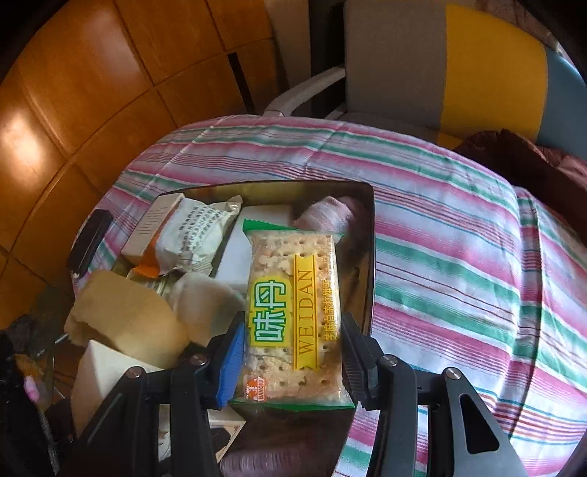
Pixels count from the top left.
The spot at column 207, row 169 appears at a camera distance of 355mm.
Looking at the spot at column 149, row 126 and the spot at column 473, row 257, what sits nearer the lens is the spot at column 473, row 257.
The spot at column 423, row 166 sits 246mm from the camera.
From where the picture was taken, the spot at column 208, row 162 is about 368mm away.
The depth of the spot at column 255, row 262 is 117mm.
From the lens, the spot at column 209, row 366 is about 74mm away.
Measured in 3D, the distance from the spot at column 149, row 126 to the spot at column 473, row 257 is 939mm.
